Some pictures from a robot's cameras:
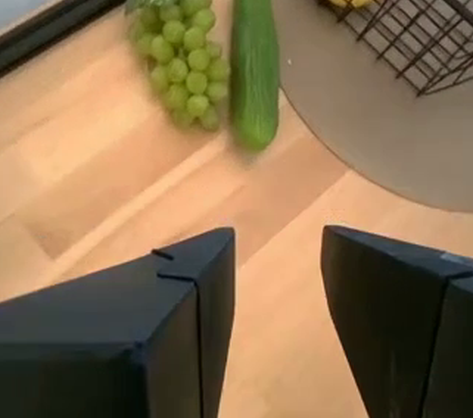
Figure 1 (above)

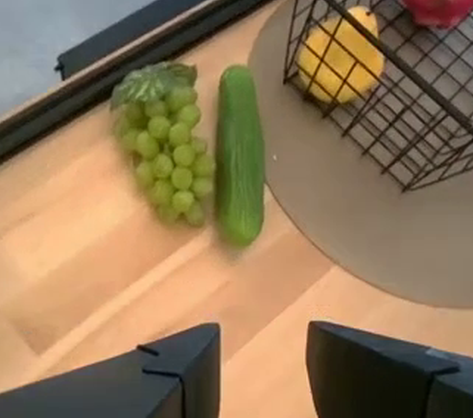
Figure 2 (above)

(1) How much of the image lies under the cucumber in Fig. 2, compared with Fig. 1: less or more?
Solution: less
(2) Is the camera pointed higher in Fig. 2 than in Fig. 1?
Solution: yes
